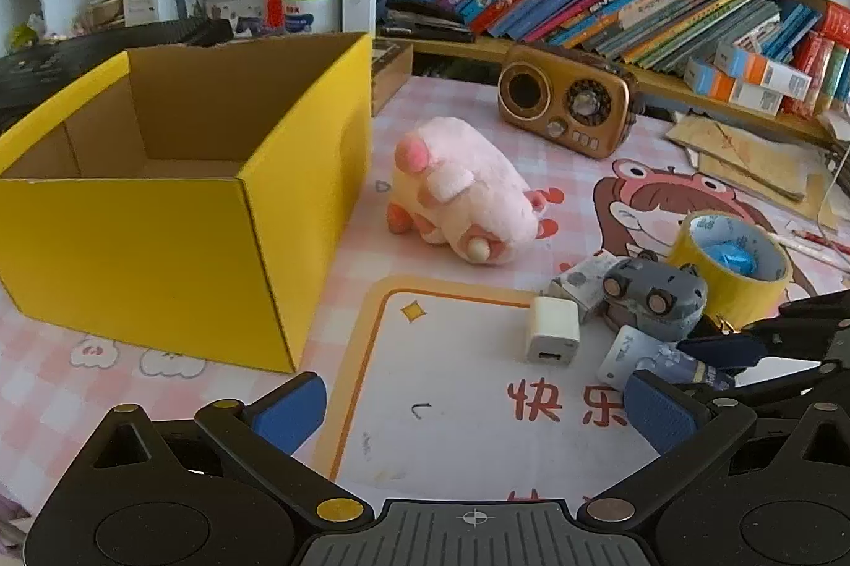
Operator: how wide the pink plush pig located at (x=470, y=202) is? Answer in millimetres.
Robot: 98 mm
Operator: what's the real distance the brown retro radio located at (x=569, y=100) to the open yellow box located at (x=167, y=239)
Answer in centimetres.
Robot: 36.5 cm
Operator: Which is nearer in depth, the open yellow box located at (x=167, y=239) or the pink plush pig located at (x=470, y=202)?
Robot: The open yellow box
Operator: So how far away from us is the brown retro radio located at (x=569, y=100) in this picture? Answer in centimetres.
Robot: 41.7 cm
